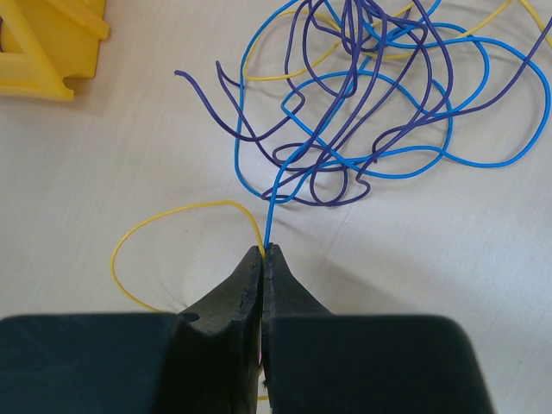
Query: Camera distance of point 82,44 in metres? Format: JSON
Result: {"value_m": 0.22}
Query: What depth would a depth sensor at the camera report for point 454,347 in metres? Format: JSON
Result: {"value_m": 0.03}
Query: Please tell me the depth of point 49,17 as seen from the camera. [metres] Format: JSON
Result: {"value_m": 0.19}
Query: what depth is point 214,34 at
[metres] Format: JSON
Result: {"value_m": 0.22}
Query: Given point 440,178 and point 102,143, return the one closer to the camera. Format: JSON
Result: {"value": "point 440,178"}
